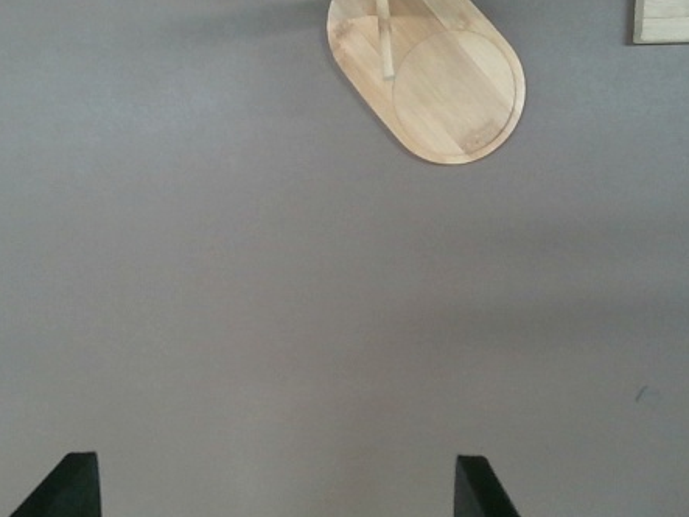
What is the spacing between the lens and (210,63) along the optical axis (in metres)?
0.59

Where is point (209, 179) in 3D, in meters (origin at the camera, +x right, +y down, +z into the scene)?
(-0.139, -0.081, 0.612)

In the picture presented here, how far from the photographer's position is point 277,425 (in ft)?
2.16

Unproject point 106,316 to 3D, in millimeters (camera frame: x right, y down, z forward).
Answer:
(-256, 63, 635)

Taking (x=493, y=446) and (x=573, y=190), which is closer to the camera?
(x=573, y=190)

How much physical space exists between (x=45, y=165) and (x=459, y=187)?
42.6 centimetres

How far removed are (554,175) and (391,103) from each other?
0.18 meters

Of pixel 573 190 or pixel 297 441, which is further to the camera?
pixel 297 441

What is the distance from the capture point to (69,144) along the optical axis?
1.981ft

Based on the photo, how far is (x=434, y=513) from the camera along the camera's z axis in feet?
2.22

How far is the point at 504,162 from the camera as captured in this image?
614 mm

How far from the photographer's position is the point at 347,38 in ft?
1.91

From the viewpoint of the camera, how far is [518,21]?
0.59m

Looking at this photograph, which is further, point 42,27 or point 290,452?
point 290,452

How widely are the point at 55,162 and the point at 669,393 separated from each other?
0.69m

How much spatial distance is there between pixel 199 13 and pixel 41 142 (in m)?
0.21

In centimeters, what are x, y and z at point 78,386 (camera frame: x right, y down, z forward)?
(-29.3, 14.1, 64.7)

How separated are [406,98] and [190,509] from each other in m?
0.51

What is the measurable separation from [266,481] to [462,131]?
0.43 metres

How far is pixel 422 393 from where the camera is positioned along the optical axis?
65.4 centimetres

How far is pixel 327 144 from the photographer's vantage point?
608mm
